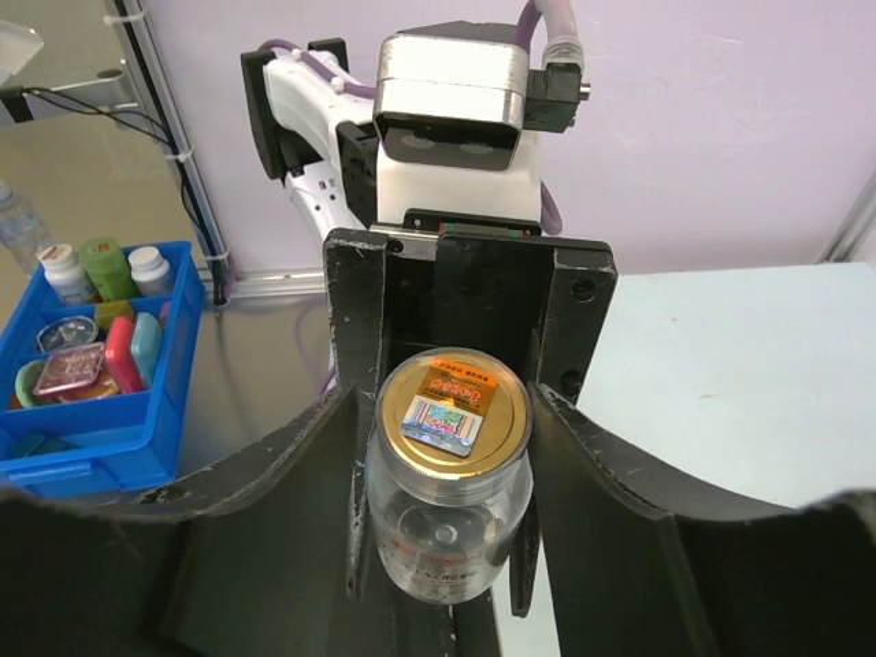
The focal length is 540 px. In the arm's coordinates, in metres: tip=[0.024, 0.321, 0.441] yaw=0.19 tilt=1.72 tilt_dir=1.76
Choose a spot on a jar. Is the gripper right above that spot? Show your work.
Jar: pixel (448, 475)
Spot straight below the gripper: (439, 392)
Error right in the image ~ 0.002 m
Error up in the image ~ -0.026 m
Image right, in the arm's axes = (cos(yaw), sin(yaw)) = (cos(0.19), sin(0.19)) = (0.982, 0.189)
Image up, in the arm's axes = (-sin(yaw), cos(yaw)) = (-0.189, 0.982)
Move = error right * image right + error up * image up = 0.002 * (0.982, 0.189) + (-0.026) * (-0.189, 0.982) = (0.007, -0.025) m
Goal = tip + move = (0.024, 0.321) + (0.007, -0.025) = (0.031, 0.296) m
Distance to move = sqrt(0.007**2 + (-0.025)**2) = 0.026 m
Lined up (within 0.02 m)? 0.026 >= 0.02, so no
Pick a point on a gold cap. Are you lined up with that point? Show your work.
Gold cap: pixel (503, 434)
Spot straight below the gripper: (439, 392)
Error right in the image ~ 0.016 m
Error up in the image ~ -0.015 m
Image right, in the arm's axes = (cos(yaw), sin(yaw)) = (cos(0.19), sin(0.19)) = (0.982, 0.189)
Image up, in the arm's axes = (-sin(yaw), cos(yaw)) = (-0.189, 0.982)
Move = error right * image right + error up * image up = 0.016 * (0.982, 0.189) + (-0.015) * (-0.189, 0.982) = (0.019, -0.012) m
Goal = tip + move = (0.024, 0.321) + (0.019, -0.012) = (0.043, 0.309) m
Distance to move = sqrt(0.019**2 + (-0.012)**2) = 0.022 m
Lined up (within 0.02 m)? 0.022 >= 0.02, so no
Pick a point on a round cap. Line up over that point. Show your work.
Round cap: pixel (455, 416)
Spot straight below the gripper: (439, 392)
Error right in the image ~ 0.004 m
Error up in the image ~ -0.011 m
Image right, in the arm's axes = (cos(yaw), sin(yaw)) = (cos(0.19), sin(0.19)) = (0.982, 0.189)
Image up, in the arm's axes = (-sin(yaw), cos(yaw)) = (-0.189, 0.982)
Move = error right * image right + error up * image up = 0.004 * (0.982, 0.189) + (-0.011) * (-0.189, 0.982) = (0.006, -0.010) m
Goal = tip + move = (0.024, 0.321) + (0.006, -0.010) = (0.030, 0.311) m
Distance to move = sqrt(0.006**2 + (-0.010)**2) = 0.012 m
Lined up before moving (within 0.02 m)? 0.012 < 0.02, so yes
